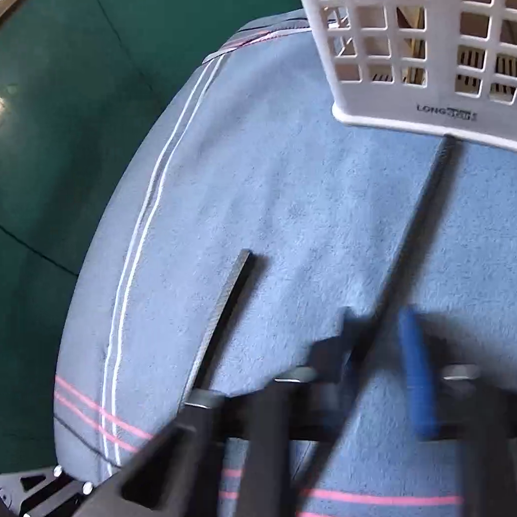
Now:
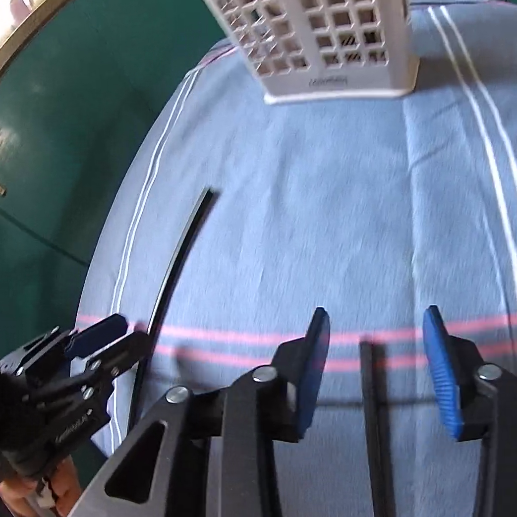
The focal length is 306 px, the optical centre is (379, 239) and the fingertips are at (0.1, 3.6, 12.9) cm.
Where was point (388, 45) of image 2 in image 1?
out of view
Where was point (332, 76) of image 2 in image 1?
[458, 105]
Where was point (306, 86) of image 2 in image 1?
[410, 110]
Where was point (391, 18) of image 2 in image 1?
out of view
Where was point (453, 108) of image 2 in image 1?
out of view
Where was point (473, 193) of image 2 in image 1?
out of view
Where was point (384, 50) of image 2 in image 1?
out of view
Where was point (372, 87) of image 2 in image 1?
[505, 135]
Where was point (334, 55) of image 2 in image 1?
[476, 80]
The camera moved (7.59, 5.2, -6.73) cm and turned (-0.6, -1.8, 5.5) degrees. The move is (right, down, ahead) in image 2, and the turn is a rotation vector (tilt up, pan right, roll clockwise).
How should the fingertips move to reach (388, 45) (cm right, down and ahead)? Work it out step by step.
Same point in image 1: out of view, so can't triangulate
Depth by eye ≈ 18.0 cm
Right of the camera ≈ 0.6 cm
Down from the camera ≈ -13.3 cm
From the fingertips = (right, down, depth) - fingertips = (0.6, -13.3, 18.0) - (0.1, 3.6, 12.9) = (0.5, -16.9, 5.1) cm
Would closing now pinch that exact spot? no
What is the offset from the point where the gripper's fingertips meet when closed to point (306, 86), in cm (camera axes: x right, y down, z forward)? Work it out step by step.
Same point in image 1: (410, 110)
Lens distortion: too large to triangulate
Depth by eye ≈ 22.9 cm
Right of the camera ≈ -6.2 cm
Down from the camera ≈ -12.8 cm
From the fingertips = (right, down, depth) - fingertips = (-6.2, -12.8, 22.9) - (0.1, 3.6, 12.9) = (-6.3, -16.4, 10.0) cm
Would closing now pinch that exact spot? no
